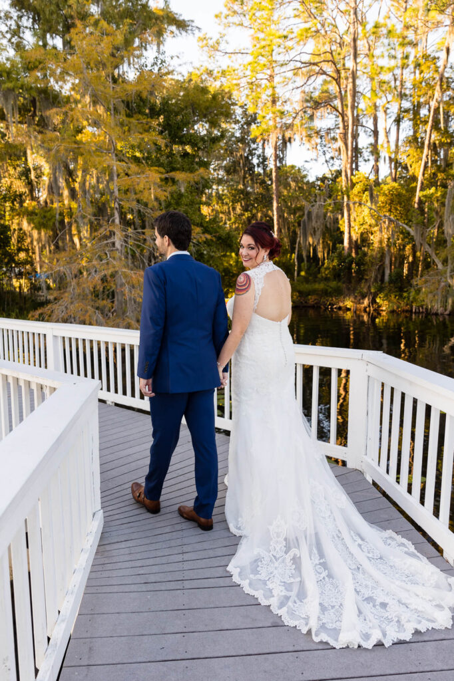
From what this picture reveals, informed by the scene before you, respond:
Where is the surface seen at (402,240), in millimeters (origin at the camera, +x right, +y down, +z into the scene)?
(6862, -3919, 19141)

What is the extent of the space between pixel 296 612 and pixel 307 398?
26.1 feet

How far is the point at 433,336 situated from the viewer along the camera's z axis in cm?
1354

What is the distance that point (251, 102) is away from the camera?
59.4 ft

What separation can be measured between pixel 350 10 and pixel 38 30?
1164 cm

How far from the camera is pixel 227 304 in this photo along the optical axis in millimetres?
2600

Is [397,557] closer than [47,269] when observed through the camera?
Yes

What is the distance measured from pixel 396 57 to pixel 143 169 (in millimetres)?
13039

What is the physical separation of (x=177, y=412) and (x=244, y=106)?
20273 mm

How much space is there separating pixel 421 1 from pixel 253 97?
6251 mm

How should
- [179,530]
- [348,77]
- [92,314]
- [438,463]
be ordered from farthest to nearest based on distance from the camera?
[348,77] > [92,314] > [438,463] > [179,530]

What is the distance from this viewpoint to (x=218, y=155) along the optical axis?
1991cm

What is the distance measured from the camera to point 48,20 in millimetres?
12633

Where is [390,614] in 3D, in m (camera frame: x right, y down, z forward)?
(0.57, 0.96, 1.72)

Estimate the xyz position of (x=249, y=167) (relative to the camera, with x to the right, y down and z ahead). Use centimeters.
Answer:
(107, -810, 2284)

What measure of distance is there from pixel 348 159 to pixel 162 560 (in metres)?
19.9

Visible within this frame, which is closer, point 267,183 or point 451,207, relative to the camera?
point 451,207

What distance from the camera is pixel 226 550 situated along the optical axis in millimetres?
2268

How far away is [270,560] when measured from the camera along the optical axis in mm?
2068

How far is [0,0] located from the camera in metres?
13.0

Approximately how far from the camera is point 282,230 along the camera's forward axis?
78.2 ft

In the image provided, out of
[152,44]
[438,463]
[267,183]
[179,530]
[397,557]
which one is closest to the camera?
[397,557]

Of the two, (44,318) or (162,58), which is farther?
(162,58)
